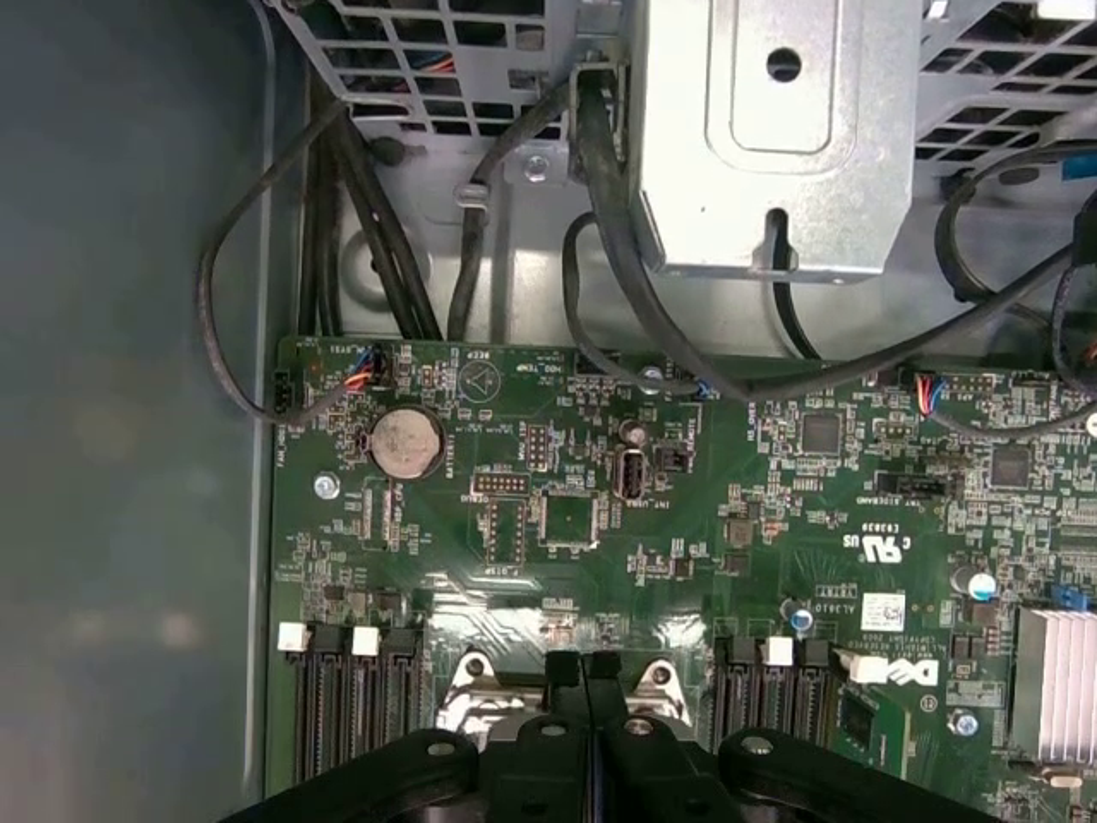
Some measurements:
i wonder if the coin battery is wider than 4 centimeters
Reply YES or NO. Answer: NO.
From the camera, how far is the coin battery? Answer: 19.5 centimeters.
